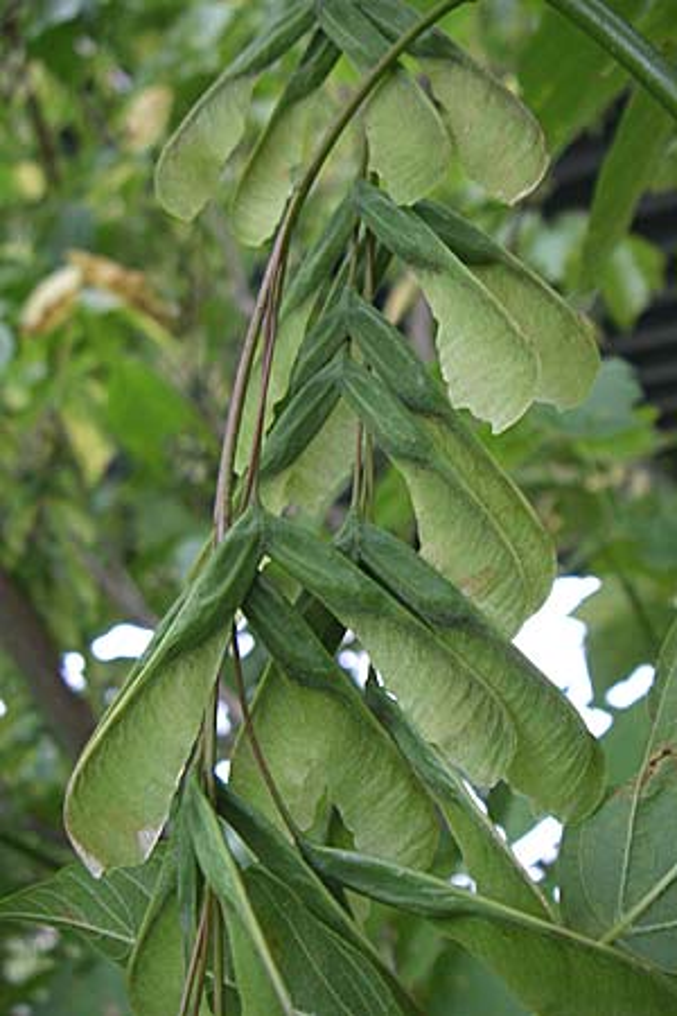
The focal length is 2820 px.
Operator: Estimate the camera's range to the seed pod at <161, 714>. (in mm) Tell me briefly.
Robot: It's about 263 mm away.
Operator: From where this photo was taken, how far away is the spot at pixel <222, 872>? (in mm) Tell me briefly.
Robot: 255 mm, roughly.
Operator: Work out how far the spot at pixel <418, 211> is from the camera's viewpoint. (in mm) Tell me briefly.
Robot: About 310 mm from the camera.
